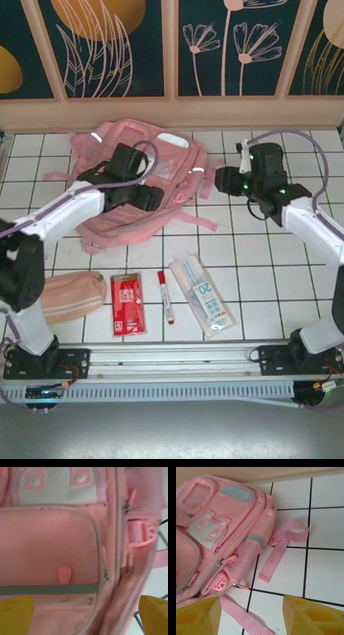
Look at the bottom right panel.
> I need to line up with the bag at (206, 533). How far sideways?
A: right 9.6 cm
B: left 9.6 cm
B
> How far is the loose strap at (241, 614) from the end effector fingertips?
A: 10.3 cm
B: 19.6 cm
B
